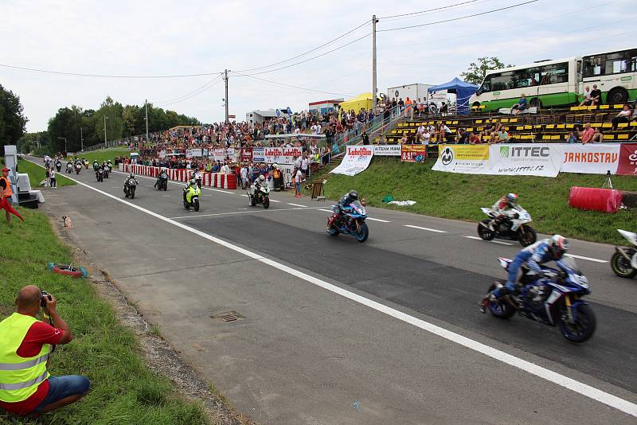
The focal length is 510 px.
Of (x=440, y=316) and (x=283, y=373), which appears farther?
(x=440, y=316)

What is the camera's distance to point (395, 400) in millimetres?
4945

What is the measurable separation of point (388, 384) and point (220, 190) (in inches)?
1100

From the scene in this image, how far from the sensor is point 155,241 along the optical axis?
13977 millimetres

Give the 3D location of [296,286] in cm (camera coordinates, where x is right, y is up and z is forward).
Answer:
(-40, -135, 927)

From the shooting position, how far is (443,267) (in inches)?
412

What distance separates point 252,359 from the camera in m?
6.01

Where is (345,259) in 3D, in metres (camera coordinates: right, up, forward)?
(0.62, -1.06, 11.47)

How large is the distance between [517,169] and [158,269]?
49.1 feet

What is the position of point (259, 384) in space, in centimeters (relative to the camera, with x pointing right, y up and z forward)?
(-63, -182, 533)

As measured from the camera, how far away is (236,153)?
138ft

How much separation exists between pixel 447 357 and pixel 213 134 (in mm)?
57834

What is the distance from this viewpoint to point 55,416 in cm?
400

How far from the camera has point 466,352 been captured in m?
6.15

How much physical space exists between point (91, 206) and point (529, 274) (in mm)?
20885

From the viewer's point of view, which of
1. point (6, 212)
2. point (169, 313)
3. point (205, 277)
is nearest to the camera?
point (169, 313)

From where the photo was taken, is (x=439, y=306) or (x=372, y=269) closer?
(x=439, y=306)

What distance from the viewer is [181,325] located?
727 centimetres

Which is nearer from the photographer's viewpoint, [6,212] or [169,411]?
[169,411]

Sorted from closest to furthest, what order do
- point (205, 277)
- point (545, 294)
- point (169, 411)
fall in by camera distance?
point (169, 411), point (545, 294), point (205, 277)

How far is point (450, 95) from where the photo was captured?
1405 inches

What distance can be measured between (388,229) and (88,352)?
11167 mm

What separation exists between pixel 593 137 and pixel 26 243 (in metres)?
18.1
